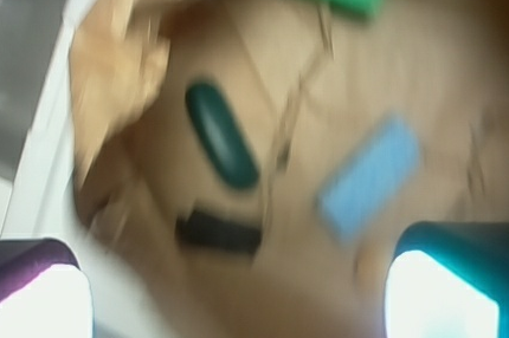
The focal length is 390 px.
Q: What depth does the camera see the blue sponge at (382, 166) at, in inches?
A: 8.8 in
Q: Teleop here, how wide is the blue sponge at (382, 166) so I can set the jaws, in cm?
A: 3.2 cm
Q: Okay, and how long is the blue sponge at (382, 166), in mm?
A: 72 mm
